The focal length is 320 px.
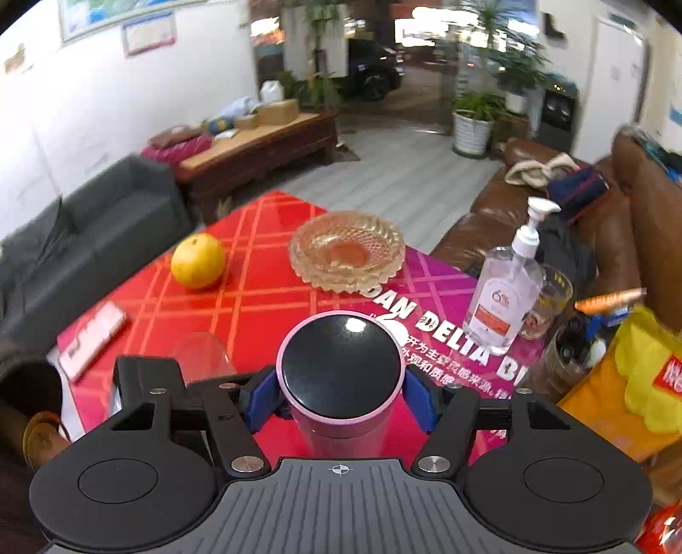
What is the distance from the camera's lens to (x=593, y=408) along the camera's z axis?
21.5cm

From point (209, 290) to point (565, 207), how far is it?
1.503 metres

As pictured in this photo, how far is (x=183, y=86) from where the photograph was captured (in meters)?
1.821

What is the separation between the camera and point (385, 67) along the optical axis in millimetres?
3043

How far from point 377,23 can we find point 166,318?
3.756 meters

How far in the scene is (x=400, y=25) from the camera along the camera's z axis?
261.5cm

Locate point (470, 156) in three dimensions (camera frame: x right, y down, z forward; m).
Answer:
(1.187, -1.291, 2.621)

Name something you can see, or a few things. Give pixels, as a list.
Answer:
- clear pump bottle (505, 294)

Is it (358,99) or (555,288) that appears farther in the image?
(358,99)

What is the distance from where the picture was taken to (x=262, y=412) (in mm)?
108

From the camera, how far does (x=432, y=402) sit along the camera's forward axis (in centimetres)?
10.2

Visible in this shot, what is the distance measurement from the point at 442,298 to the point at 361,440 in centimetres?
39.2

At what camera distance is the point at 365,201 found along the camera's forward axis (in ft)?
6.788

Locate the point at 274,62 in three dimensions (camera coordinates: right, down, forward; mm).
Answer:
(-628, -2093, 2260)

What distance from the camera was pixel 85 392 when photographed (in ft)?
1.225

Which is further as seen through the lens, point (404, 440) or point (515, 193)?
point (515, 193)

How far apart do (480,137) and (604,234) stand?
1999mm

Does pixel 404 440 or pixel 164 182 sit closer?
pixel 404 440
